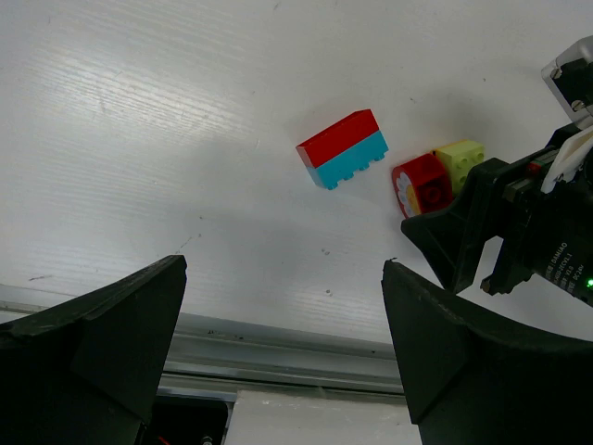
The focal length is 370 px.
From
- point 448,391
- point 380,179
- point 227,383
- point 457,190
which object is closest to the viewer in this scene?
point 448,391

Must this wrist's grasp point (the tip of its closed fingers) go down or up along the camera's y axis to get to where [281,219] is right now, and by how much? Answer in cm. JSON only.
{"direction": "up", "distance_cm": 2.3}

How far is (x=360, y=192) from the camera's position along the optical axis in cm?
34.1

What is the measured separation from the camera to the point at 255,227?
325 mm

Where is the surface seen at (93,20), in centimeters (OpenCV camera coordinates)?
(-15.0, -15.1, 26.5)

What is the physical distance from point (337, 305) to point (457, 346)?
0.29 meters

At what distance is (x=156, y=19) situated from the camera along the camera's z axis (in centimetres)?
27.4

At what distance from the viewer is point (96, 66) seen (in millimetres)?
271

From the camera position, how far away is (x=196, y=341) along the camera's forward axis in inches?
13.73

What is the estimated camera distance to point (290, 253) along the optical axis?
1.109 feet

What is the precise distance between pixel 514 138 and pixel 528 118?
0.97 inches

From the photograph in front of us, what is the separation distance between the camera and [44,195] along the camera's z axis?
0.28m

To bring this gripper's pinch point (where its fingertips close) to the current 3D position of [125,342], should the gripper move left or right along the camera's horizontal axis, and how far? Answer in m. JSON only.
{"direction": "left", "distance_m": 0.041}

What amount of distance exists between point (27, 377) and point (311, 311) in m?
0.30

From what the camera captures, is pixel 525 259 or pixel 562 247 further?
pixel 525 259

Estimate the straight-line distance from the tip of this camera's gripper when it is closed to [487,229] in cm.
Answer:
14.4

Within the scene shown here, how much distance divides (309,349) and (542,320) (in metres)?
0.28

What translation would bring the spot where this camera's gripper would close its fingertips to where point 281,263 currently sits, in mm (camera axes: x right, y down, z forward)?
(-8, 18, 189)

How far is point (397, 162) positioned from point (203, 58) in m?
0.19

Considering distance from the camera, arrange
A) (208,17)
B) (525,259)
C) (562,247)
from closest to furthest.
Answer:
(562,247), (525,259), (208,17)

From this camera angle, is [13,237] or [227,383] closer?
[13,237]

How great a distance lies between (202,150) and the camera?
0.988ft

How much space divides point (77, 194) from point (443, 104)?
0.33 meters

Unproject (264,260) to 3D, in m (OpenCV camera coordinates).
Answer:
(-0.029, 0.031, 0.334)

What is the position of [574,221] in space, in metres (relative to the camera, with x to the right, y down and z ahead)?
(0.154, -0.003, 0.199)

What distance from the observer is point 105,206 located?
0.963 ft

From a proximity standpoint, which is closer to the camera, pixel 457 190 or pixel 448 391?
pixel 448 391
